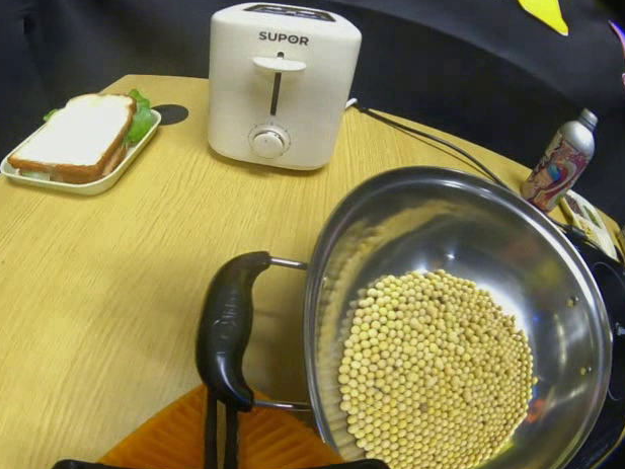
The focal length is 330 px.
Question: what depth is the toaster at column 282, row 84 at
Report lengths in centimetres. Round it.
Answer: about 22 cm

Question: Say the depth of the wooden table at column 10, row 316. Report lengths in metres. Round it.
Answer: about 0.13 m

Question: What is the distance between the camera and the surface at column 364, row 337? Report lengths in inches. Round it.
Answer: about 8 in

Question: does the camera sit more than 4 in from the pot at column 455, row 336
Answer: yes

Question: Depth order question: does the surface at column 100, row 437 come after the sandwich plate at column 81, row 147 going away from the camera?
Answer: no

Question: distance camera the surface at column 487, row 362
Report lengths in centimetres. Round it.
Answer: about 21 cm

